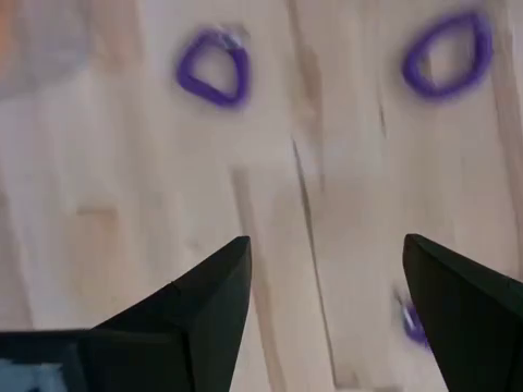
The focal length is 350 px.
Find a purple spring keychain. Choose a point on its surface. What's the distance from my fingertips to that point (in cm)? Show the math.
Where the fingertips would meet: at (335, 253), depth ≈ 10.9 cm
Purple spring keychain: at (469, 20), depth ≈ 19.7 cm
Ahead = object depth − fingertip depth = 19.7 − 10.9 = 8.8 cm
Right of the fingertips ≈ 8.4 cm
Down from the fingertips ≈ -11.6 cm
Total distance = √(ahead² + right² + down²) = √(8.8² + 8.4² + (-11.6)²) = 16.8 cm
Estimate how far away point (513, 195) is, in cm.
20.3
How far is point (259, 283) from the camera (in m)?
0.233
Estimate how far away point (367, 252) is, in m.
0.220
